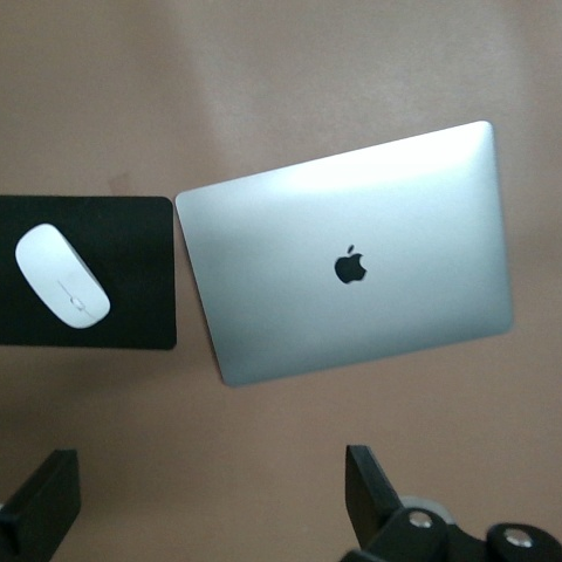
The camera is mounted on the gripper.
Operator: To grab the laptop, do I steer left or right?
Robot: right
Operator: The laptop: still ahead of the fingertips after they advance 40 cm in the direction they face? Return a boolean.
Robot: false
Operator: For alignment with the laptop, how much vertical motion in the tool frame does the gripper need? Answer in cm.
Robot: up by 6.6 cm
